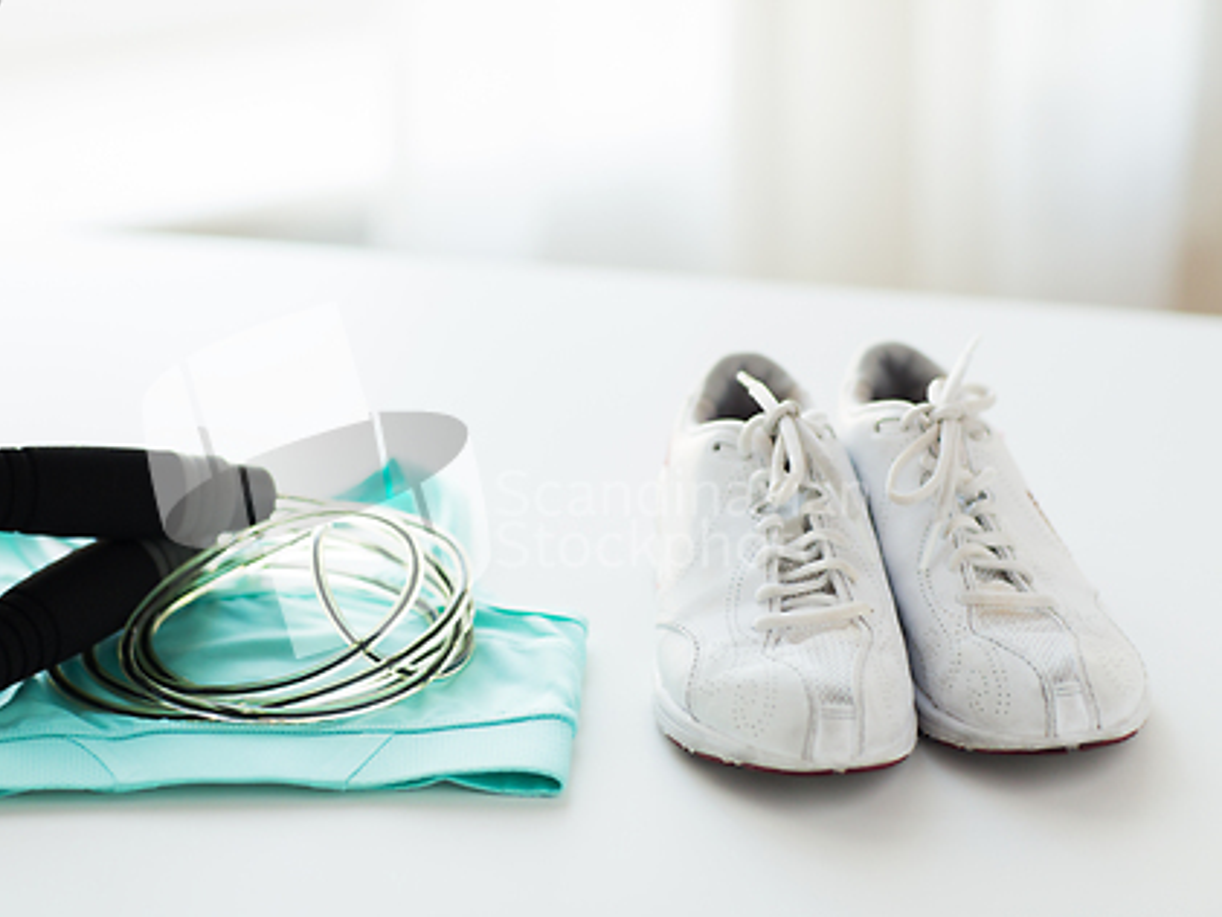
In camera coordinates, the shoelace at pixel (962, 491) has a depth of 90.4cm.
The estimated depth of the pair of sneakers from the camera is 85.3cm.
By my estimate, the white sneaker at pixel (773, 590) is 85.3cm from the camera.
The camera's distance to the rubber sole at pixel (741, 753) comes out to 80.8cm.
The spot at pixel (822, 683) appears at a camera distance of 80.7cm.
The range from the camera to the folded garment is 82.1cm.
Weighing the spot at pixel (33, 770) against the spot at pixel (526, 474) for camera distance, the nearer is the spot at pixel (33, 770).
